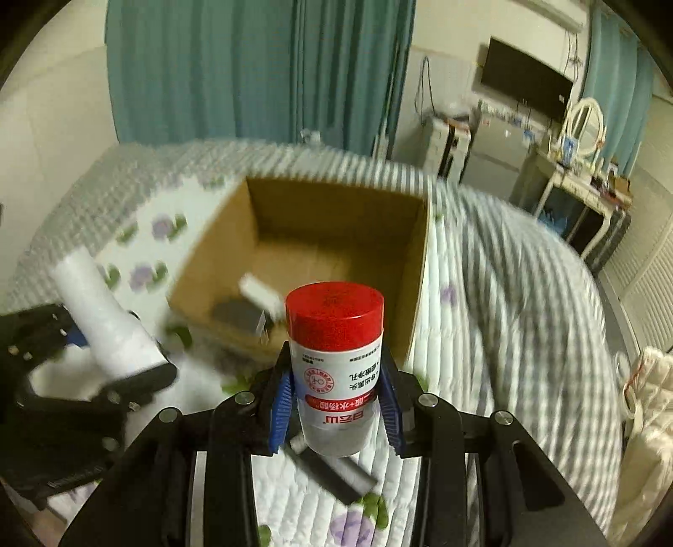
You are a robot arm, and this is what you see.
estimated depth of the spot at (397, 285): 31.8 centimeters
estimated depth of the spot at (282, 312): 28.6 centimeters
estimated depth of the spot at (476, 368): 23.9 centimeters
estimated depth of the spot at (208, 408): 22.4 centimeters
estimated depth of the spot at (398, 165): 52.4 centimeters
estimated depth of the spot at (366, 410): 9.3 centimeters
